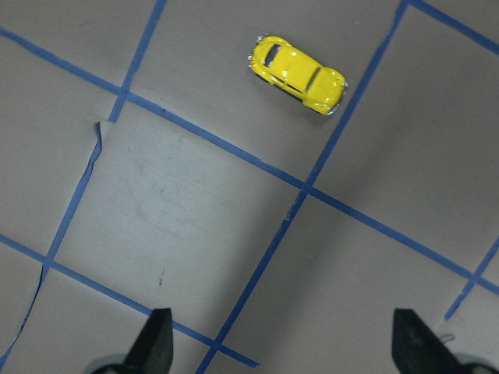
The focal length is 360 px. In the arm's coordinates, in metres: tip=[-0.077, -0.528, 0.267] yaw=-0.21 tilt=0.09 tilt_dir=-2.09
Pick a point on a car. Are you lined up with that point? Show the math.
Car: pixel (298, 74)
Spot straight below the gripper: (268, 194)
Gap right in the image ≈ 0.030 m
Gap up in the image ≈ 0.132 m
Image right, in the arm's axes = (cos(yaw), sin(yaw)) = (cos(-0.21), sin(-0.21)) = (0.978, -0.208)
Image up, in the arm's axes = (-sin(yaw), cos(yaw)) = (0.208, 0.978)
Move = gap right * image right + gap up * image up = 0.030 * (0.978, -0.208) + 0.132 * (0.208, 0.978) = (0.057, 0.123) m
Target = tip + move = (-0.077, -0.528) + (0.057, 0.123) = (-0.020, -0.405) m
Length of the move = sqrt(0.057^2 + 0.123^2) = 0.136 m
Lined up (within 0.02 m)? 0.136 >= 0.02, so no
